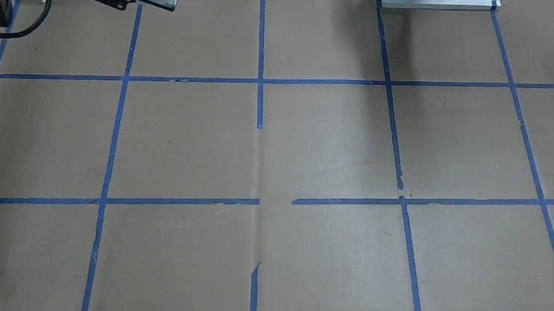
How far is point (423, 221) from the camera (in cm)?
84.8
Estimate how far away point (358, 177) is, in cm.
87.9
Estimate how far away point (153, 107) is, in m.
0.94
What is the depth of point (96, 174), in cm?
86.2
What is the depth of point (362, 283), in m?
0.80
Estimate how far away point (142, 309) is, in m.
0.76
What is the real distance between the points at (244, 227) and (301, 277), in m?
0.12
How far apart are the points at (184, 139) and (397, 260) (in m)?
0.41
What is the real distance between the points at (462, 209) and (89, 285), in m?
0.60
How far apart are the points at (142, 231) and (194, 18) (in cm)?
43.8
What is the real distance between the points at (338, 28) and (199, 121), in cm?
33.8
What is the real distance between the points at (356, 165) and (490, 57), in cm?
37.0
